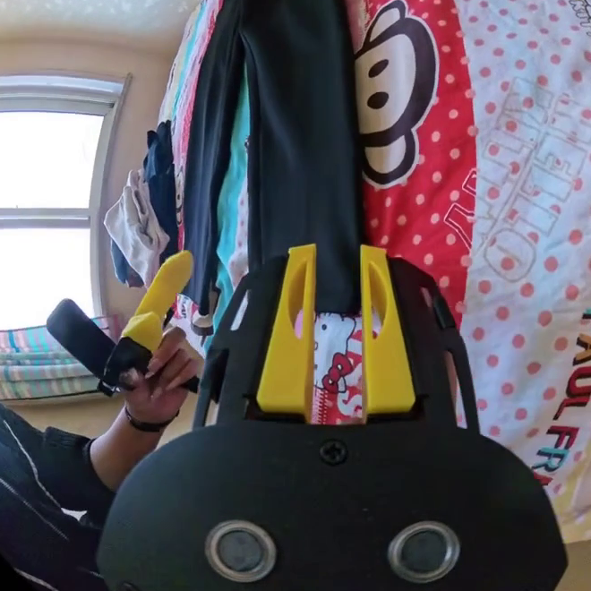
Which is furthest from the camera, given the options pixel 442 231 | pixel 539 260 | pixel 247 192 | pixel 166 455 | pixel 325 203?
pixel 247 192

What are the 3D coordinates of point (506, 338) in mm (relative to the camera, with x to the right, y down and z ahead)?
(111, 27, 103)

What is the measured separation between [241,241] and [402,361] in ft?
0.959

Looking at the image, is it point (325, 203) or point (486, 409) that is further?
point (325, 203)

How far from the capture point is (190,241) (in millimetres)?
495

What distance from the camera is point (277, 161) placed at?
0.254m

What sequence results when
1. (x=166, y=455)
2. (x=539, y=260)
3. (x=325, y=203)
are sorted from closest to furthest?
(x=166, y=455), (x=539, y=260), (x=325, y=203)

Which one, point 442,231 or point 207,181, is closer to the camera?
point 442,231

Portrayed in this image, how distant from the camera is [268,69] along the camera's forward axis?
238 mm

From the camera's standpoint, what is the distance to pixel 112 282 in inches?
51.95

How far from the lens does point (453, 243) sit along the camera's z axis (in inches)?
5.02

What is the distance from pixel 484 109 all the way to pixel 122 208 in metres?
0.838

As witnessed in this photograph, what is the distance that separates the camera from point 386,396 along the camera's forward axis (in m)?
0.063

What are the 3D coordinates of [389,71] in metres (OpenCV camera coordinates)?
(0.069, -0.176, 0.136)

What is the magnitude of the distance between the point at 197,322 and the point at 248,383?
1.351 feet

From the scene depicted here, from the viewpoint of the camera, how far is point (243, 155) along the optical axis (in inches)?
12.64

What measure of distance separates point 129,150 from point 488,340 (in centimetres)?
178.0

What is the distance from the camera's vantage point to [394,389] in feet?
0.209

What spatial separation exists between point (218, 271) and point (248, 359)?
346 mm

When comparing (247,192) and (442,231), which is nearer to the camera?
(442,231)

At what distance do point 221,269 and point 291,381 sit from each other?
1.138 feet

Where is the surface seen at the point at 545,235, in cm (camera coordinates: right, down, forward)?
(12.5, -2.6, 8.2)

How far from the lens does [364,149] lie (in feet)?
0.564
